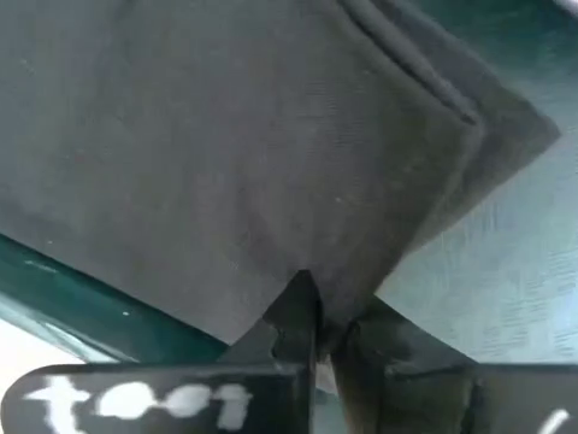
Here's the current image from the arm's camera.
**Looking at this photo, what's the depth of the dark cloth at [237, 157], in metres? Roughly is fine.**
0.12

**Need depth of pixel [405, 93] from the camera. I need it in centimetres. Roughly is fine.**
11

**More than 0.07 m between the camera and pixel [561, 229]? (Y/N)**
Y

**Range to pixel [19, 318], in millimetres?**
127

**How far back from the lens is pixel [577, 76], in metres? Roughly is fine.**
0.11

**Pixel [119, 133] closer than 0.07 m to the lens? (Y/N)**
N

